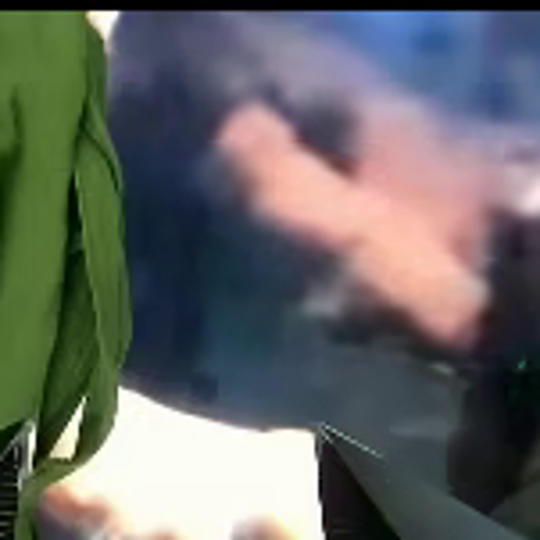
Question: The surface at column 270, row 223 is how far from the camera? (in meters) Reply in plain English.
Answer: The depth of the surface at column 270, row 223 is 0.265 meters.

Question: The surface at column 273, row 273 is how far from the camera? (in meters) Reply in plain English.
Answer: The depth of the surface at column 273, row 273 is 0.266 meters.

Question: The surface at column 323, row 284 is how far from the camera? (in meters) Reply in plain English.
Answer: The depth of the surface at column 323, row 284 is 0.267 meters.

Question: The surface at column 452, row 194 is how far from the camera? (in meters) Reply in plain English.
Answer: The depth of the surface at column 452, row 194 is 0.262 meters.

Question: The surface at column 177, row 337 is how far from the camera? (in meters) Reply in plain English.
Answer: The depth of the surface at column 177, row 337 is 0.266 meters.

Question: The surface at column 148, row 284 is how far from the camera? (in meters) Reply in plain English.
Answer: The depth of the surface at column 148, row 284 is 0.266 meters.

